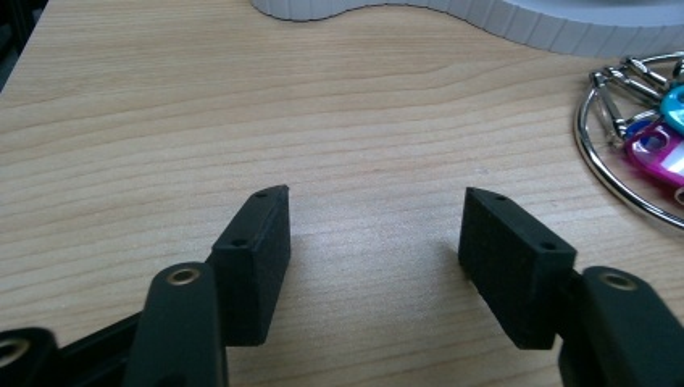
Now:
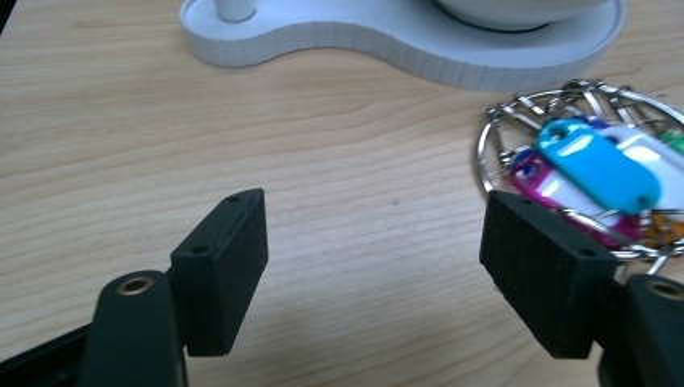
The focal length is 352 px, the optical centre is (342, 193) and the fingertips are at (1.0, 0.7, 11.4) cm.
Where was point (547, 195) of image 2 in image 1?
[676, 172]
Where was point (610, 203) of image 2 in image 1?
out of view
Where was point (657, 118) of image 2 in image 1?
out of view
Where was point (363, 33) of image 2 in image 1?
out of view
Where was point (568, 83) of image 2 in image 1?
out of view
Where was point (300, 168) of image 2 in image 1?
[374, 128]
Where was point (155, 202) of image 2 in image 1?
[213, 156]
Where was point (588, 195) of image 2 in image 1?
out of view
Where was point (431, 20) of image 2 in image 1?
out of view
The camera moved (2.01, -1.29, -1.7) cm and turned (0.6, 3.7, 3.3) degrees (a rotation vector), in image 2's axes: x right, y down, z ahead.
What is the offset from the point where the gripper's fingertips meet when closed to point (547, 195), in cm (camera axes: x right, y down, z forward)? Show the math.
Match in image 1: (676, 172)
Lens distortion: small
With the camera's turn undone = (676, 172) rotated by (-0.6, -3.7, -3.3) degrees = (633, 159)
Parallax in x = 633 - 547 = 86 px
Pixels from centre = 633 - 342 = 291 px
Depth = (focal length * move right - pixels from centre * move ahead) / parallax = (352 * 2.01 - 291 * (-1.7)) / 86 = (707.52 - (-494.7)) / 86 = 1202.22 / 86 = 14.0 cm
Right of the camera = (x - centre x) * depth / focal length = (547 - 342) * 14.0 / 352 = 8.2 cm
Down from the camera = (y - centre y) * depth / focal length = (195 - 193) * 14.0 / 352 = 0.1 cm
From the fingertips = (right, down, depth) - fingertips = (8.2, 0.1, 14.0) - (1.0, 0.7, 11.4) = (7.2, -0.6, 2.6) cm
Between the fingers? no
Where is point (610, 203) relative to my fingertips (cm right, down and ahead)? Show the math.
Match in image 1: out of view, so can't triangulate
Estimated depth: about 12.7 cm
Right of the camera = (x - centre x) * depth / focal length = (610 - 342) * 12.7 / 352 = 9.7 cm
Down from the camera = (y - centre y) * depth / focal length = (203 - 193) * 12.7 / 352 = 0.4 cm
From the fingertips = (right, down, depth) - fingertips = (9.7, 0.4, 12.7) - (1.0, 0.7, 11.4) = (8.7, -0.3, 1.3) cm
Between the fingers? no
